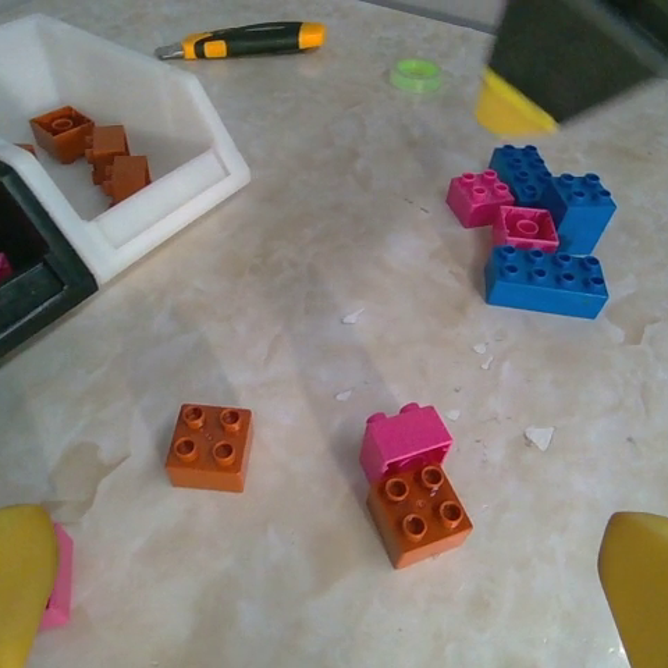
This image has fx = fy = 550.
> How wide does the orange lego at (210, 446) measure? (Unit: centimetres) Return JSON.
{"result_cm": 3.2}
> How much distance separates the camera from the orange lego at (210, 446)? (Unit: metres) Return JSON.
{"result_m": 0.232}
